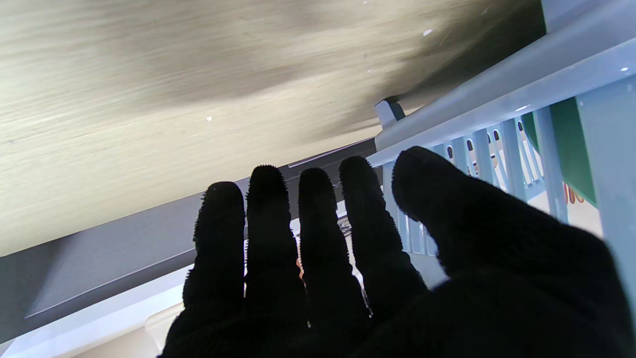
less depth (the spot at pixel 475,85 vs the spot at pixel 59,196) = the spot at pixel 475,85
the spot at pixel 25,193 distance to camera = 198 mm
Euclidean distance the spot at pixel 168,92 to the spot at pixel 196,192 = 351 mm
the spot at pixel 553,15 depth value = 147 mm
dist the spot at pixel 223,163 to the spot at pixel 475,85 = 265 mm
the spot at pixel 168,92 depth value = 138 mm
